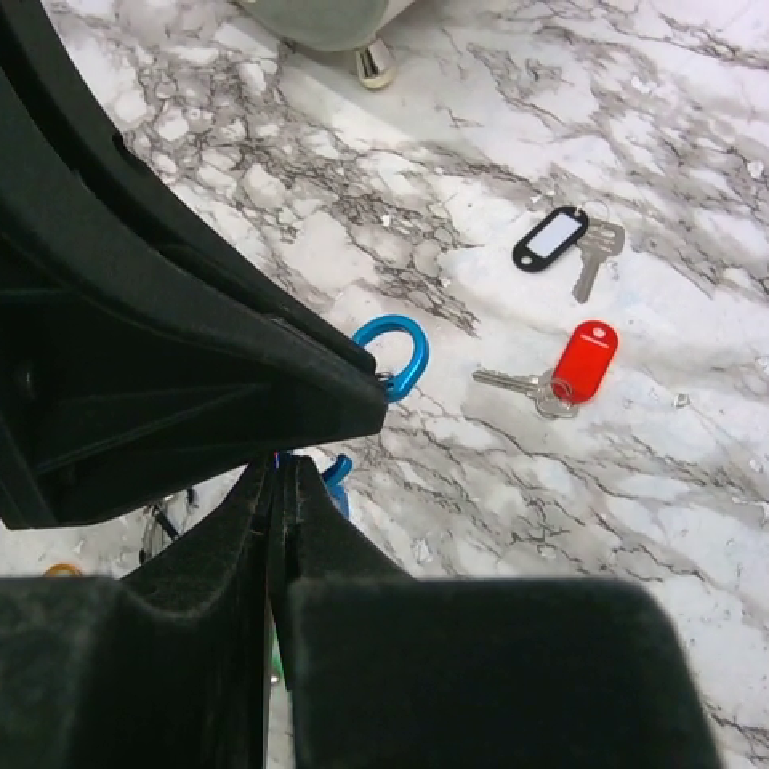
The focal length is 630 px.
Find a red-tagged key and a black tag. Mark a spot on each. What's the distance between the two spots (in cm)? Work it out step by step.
Red-tagged key: at (579, 375), depth ≈ 31.2 cm
Black tag: at (564, 225), depth ≈ 34.7 cm
Offset across the image ≈ 8.4 cm
Depth offset = 34.7 − 31.2 = 3.5 cm
Straight-line distance = √(offset across the image² + depth offset²) = √(8.4² + 3.5²) = 9.1 cm
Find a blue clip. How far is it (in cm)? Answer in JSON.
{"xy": [386, 324], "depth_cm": 17.0}
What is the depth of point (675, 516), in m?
0.282
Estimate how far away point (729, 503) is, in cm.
28.0
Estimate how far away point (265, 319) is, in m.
0.125
